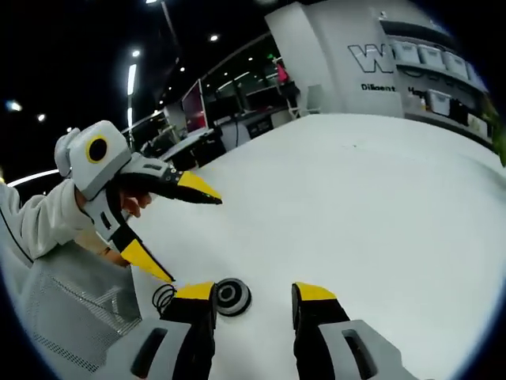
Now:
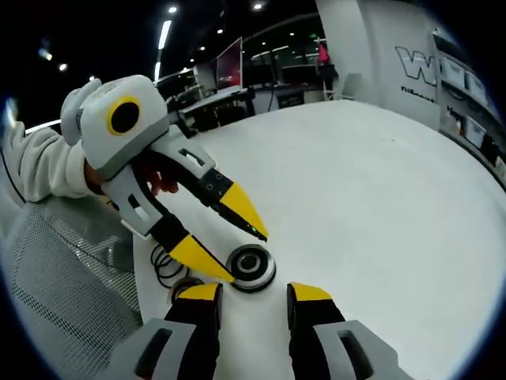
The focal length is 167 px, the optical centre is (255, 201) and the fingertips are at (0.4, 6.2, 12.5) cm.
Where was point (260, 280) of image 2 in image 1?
[237, 306]
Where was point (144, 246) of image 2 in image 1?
[144, 288]
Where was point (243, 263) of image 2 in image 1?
[222, 294]
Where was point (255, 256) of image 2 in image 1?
[231, 287]
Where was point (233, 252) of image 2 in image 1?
[215, 286]
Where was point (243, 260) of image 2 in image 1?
[223, 292]
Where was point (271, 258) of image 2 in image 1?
[245, 287]
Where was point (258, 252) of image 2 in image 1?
[233, 284]
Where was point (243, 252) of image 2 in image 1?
[222, 286]
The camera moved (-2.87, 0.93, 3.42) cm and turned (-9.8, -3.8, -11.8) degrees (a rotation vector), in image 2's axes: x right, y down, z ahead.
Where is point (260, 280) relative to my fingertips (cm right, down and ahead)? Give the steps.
Same point in image 1: (237, 306)
Lens distortion: too large to triangulate
Estimated depth ~ 11.9 cm
Right of the camera ~ 0.4 cm
Down from the camera ~ 6.1 cm
From the fingertips = (right, down, depth) - fingertips = (0.4, 6.1, 11.9) - (0.4, 6.2, 12.5) = (0.0, -0.1, -0.6) cm
Would closing now pinch that exact spot? yes
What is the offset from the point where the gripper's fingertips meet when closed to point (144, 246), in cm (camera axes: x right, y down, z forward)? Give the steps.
Same point in image 1: (144, 288)
Lens distortion: too large to triangulate
Estimated depth ~ 18.6 cm
Right of the camera ~ -15.1 cm
Down from the camera ~ 6.2 cm
From the fingertips = (right, down, depth) - fingertips = (-15.1, 6.2, 18.6) - (0.4, 6.2, 12.5) = (-15.5, 0.0, 6.1) cm
Would closing now pinch that exact spot? no
